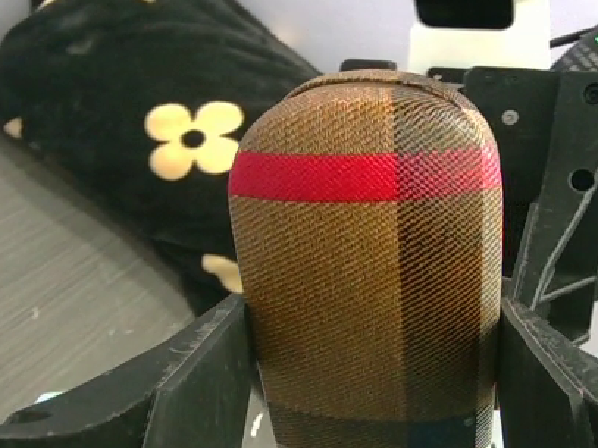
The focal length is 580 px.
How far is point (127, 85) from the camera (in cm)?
61.8
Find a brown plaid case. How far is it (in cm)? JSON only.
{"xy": [368, 196], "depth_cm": 11.8}
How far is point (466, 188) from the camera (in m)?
0.119
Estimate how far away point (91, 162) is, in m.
0.636
